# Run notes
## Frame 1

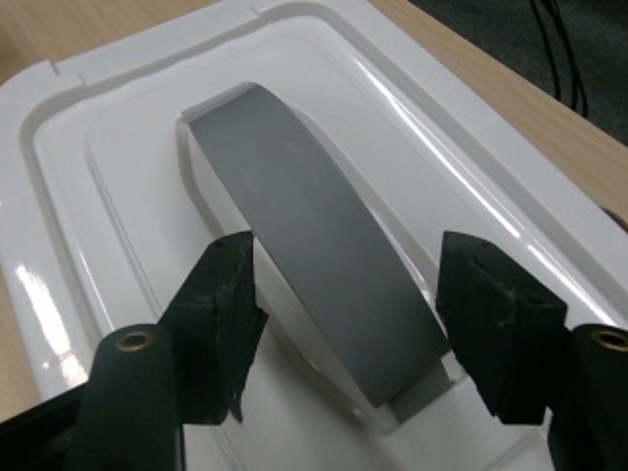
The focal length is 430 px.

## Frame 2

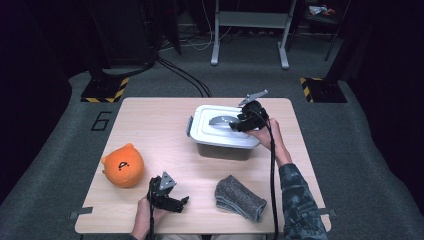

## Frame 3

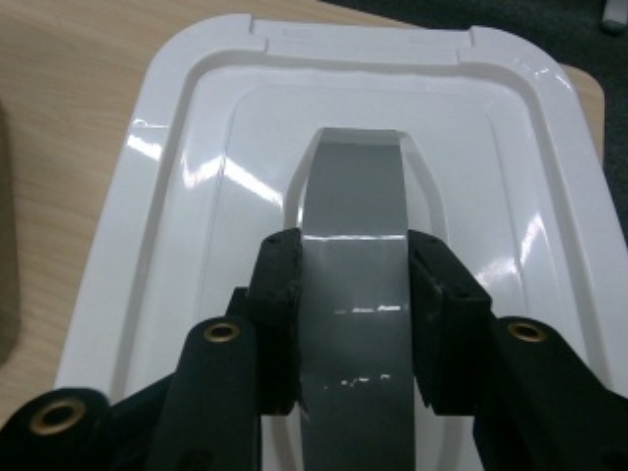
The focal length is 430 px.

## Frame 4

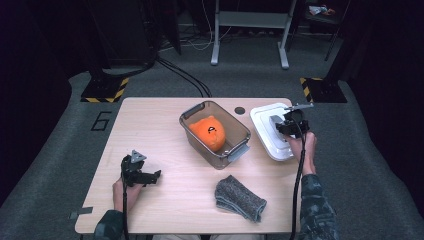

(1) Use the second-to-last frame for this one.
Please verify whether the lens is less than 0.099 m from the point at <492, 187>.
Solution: No.
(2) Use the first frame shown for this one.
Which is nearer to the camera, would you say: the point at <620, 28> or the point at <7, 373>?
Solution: The point at <7, 373> is nearer.
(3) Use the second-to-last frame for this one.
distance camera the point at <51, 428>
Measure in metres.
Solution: Somewhere near 0.054 m.
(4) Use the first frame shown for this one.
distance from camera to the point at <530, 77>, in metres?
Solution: Estimated at 1.269 m.
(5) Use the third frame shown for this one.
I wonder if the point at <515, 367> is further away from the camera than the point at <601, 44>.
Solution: No.
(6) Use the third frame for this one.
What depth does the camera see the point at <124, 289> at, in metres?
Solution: I'd say 0.120 m.
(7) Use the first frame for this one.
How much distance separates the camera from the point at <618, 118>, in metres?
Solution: It's roughly 1.198 m from the lens.
